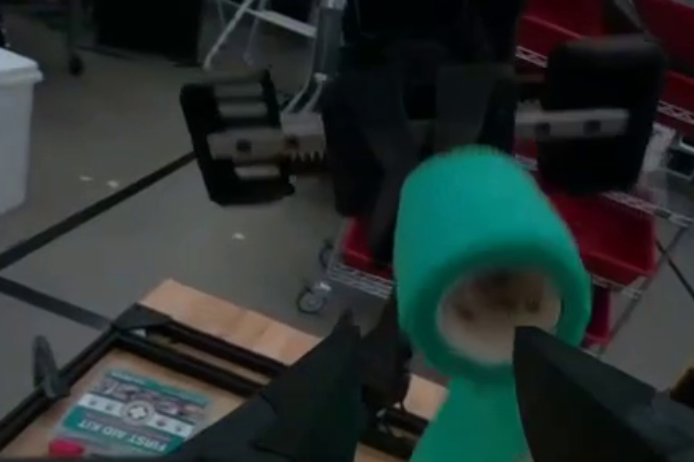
Determine if the coil at pixel (490, 271) is positioned left of the end effector.
a. Yes
b. No
b. No
Along the approach vector, what's the offset from the TCP to the coil at pixel (490, 271)? (in cm)
1.6 cm
